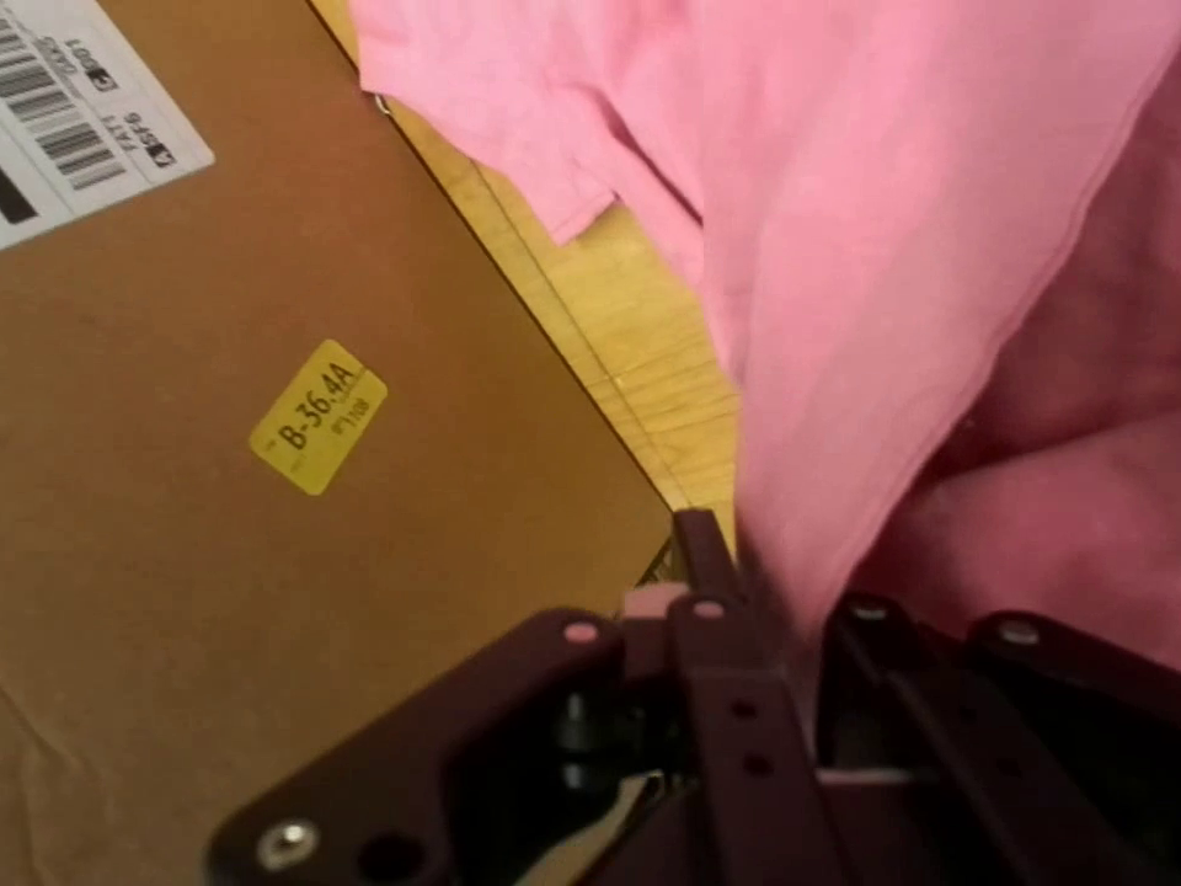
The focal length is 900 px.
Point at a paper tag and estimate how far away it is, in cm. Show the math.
Location: (305, 435)
Edge pixels: (286, 390), (355, 443)
Apparent size = √((355 - 286)² + (443 - 390)²) = 87 px
True size ≈ 2.6 cm
Distance = focal length · true size / apparent size = 900 · 2.6 / 87 = 26.9 cm
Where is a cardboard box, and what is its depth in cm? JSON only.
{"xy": [99, 625], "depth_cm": 21.4}
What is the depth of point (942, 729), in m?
0.094
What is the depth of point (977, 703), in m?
0.099
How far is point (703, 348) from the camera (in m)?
0.322
